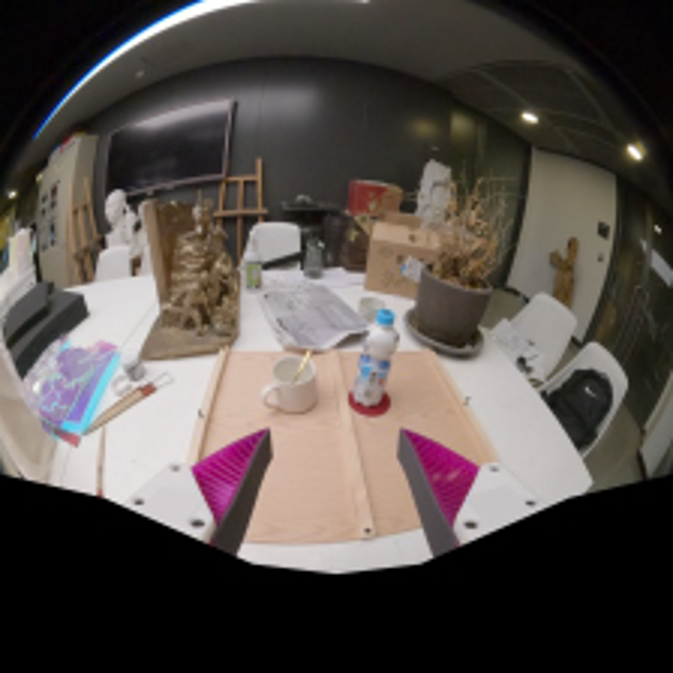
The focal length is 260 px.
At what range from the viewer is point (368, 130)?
198.0cm

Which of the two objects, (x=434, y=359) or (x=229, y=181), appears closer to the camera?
(x=434, y=359)

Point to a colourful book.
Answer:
(76, 386)

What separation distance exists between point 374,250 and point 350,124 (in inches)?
77.37

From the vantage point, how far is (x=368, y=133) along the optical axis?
2.00 metres

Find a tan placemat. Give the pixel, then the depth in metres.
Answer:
(316, 446), 0.436 metres

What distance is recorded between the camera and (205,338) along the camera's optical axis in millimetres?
612

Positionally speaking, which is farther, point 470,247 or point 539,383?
point 539,383

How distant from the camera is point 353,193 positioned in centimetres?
202.3

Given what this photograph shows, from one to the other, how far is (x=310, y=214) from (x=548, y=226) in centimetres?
339.4

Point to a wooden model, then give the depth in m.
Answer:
[199, 280], 0.596 m

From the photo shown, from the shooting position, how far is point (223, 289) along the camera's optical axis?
80.4cm

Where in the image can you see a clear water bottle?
(374, 359)

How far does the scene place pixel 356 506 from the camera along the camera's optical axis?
339mm

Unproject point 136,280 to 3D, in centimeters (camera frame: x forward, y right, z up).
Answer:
(99.0, -99.9, 26.8)

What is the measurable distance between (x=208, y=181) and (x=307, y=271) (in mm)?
1859

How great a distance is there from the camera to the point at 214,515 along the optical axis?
68 millimetres

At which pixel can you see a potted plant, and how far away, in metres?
[458, 295], 0.629 metres

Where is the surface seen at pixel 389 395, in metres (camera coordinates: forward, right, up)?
(0.562, 0.112, -0.132)

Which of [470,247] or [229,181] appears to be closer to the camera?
[470,247]

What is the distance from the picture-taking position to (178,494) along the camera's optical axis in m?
0.07

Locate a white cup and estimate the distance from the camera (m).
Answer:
[292,386], 0.452 m

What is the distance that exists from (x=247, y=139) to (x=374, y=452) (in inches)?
103.32
